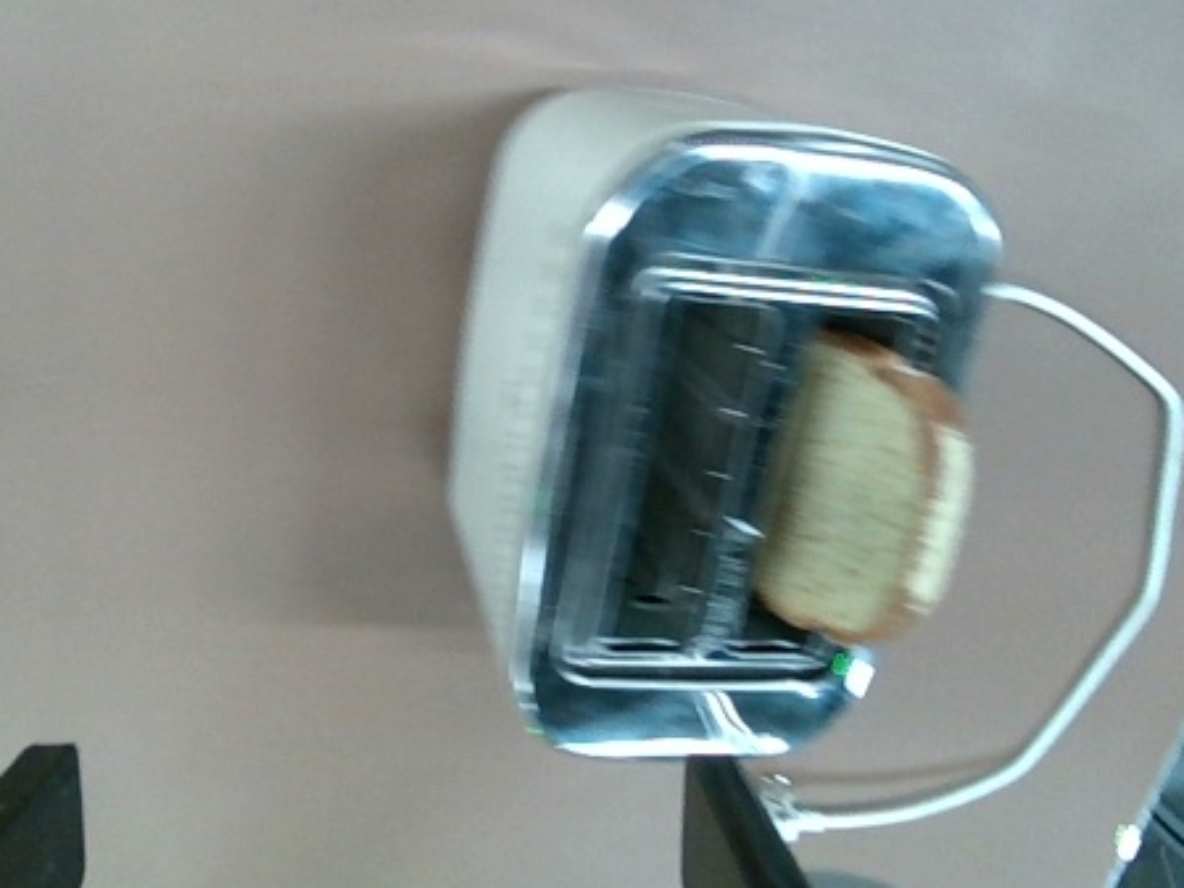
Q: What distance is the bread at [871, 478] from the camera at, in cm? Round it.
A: The bread at [871, 478] sits 34 centimetres from the camera.
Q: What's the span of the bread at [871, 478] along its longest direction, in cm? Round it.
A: Judging from the image, the bread at [871, 478] is about 10 centimetres long.
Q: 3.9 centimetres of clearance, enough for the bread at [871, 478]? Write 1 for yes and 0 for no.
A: 0
